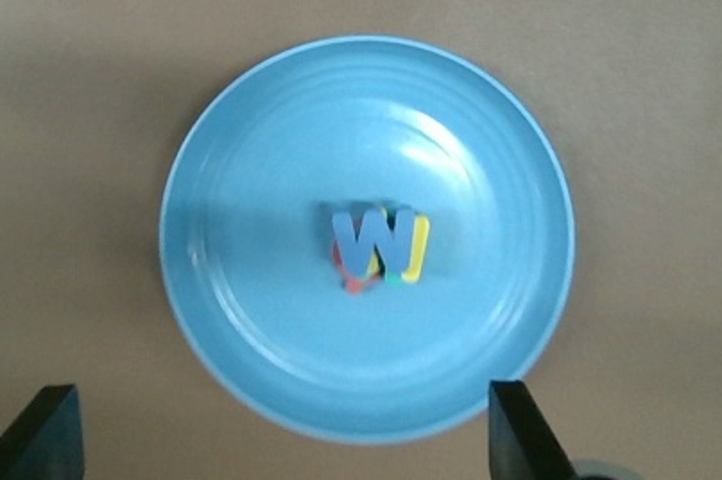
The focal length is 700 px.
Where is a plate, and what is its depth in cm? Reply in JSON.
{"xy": [292, 120], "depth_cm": 34.6}
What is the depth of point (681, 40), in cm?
33.8
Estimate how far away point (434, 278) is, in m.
0.348
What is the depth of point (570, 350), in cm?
35.1
